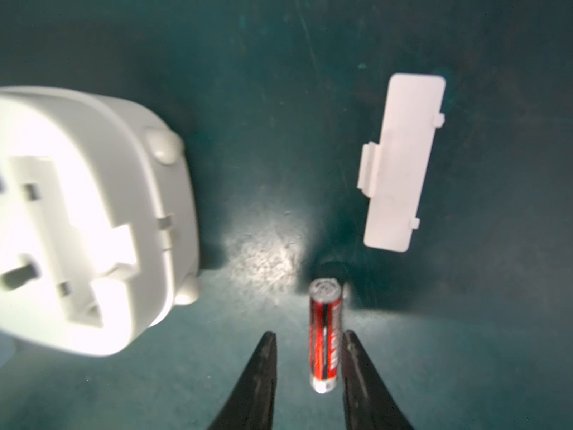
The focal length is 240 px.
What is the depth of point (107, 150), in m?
0.073
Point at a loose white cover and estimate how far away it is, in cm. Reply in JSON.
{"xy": [399, 167], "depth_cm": 8.9}
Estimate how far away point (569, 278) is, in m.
0.089
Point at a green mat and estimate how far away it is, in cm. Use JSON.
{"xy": [511, 334], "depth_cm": 9.8}
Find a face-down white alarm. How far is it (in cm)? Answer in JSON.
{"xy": [64, 223], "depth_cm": 7.9}
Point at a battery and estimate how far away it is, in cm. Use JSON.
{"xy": [325, 334], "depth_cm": 10.1}
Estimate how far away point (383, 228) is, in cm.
9.6
